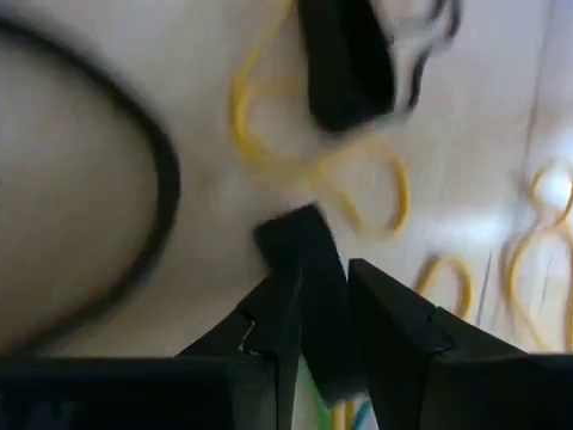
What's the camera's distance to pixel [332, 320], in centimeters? Pixel [332, 320] sits about 11cm away.
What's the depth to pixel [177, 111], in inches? Pixel [177, 111] sits about 4in away.
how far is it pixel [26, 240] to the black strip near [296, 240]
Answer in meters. Straight line: 0.06m.
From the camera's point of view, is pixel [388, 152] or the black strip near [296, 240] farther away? Pixel [388, 152] lies farther out.
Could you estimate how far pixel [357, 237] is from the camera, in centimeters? That's 13cm.
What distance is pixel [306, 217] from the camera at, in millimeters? It's about 111mm away.
